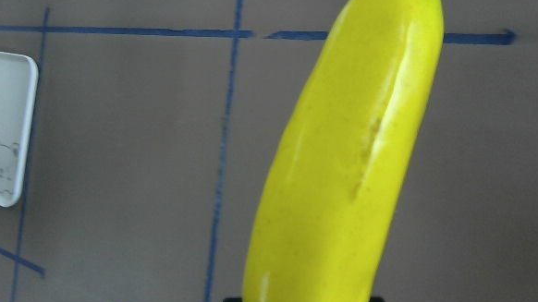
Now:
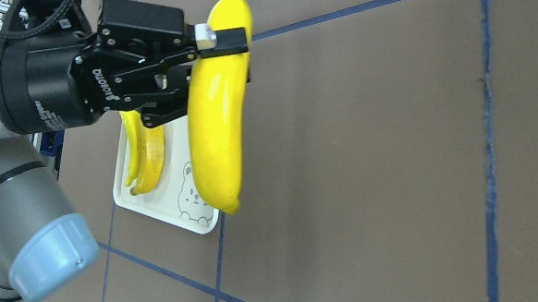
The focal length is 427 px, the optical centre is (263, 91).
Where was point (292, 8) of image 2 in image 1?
[97, 12]
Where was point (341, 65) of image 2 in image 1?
[131, 78]
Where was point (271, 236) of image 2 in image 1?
[64, 215]
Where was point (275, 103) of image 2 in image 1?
[76, 99]
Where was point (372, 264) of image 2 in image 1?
[136, 245]
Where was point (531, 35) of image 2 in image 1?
[256, 93]
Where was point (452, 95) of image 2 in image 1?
[203, 126]
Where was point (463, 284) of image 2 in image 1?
[192, 265]
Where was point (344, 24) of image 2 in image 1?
[137, 42]
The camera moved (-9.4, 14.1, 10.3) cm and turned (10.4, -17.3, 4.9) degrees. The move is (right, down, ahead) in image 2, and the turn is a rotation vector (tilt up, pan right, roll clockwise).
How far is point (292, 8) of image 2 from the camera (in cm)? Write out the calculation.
Match in image 1: (97, 12)
Lens distortion: small
Corrected for the turn = (97, 12) rotated by (-10.4, 17.3, -4.9) degrees = (233, 101)
Disparity in y = 101 − 8 = 93 px
Pixels from centre = 101 − 91 = 10 px
Depth = (focal length × move down − pixels from centre × move ahead) / disparity = (427 × 14.1 − 10 × 10.3) / 93 = (6020.7 − 103) / 93 = 5917.7 / 93 = 63.6 cm
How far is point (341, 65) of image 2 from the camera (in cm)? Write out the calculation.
Match in image 1: (131, 78)
Lens distortion: small
Corrected for the turn = (131, 78) rotated by (-10.4, 17.3, -4.9) degrees = (266, 161)
Disparity in y = 161 − 65 = 96 px
Pixels from centre = 161 − 91 = 70 px
Depth = (focal length × move down − pixels from centre × move ahead) / disparity = (427 × 14.1 − 70 × 10.3) / 96 = (6020.7 − 721) / 96 = 5299.7 / 96 = 55.2 cm
